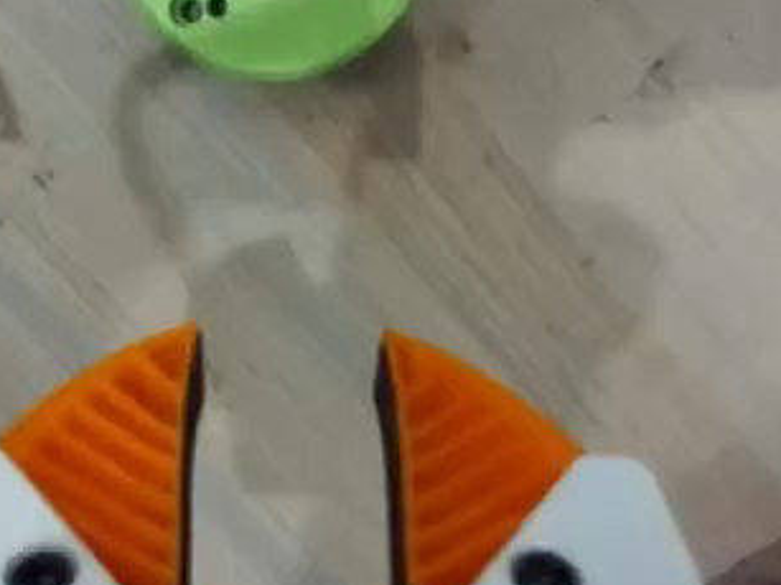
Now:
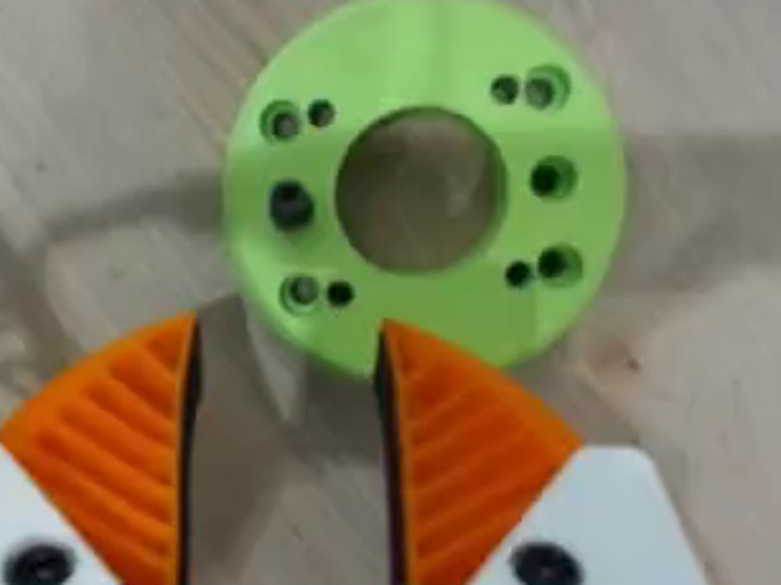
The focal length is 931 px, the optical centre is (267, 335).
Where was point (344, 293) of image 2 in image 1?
[221, 6]
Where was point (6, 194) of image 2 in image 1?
out of view
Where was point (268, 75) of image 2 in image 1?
out of view
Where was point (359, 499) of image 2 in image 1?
[261, 185]
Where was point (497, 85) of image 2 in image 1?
out of view
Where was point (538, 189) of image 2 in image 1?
out of view
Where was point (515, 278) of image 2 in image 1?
out of view
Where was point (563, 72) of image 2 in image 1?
out of view
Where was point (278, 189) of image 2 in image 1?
out of view
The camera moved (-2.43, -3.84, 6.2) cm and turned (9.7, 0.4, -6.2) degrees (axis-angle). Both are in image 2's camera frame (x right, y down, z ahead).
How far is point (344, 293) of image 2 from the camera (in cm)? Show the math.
In image 1: (221, 6)
Lens distortion: small
Without the rotation = (221, 6) rotated by (-9.7, -0.4, 6.2) degrees = (243, 171)
Shift in y = 171 - 293 = -122 px
Pixels from centre = 171 - 335 = -164 px
Depth = (focal length * move down - pixels from centre * move ahead) / shift = (931 * (-3.84) - (-164) * 6.2) / (-122) = (-3575.04 - (-1016.8)) / (-122) = -2558.24 / (-122) = 21.0 cm
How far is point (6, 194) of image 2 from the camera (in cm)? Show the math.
In image 1: out of view, so can't triangulate
Depth by eye ≈ 22.9 cm
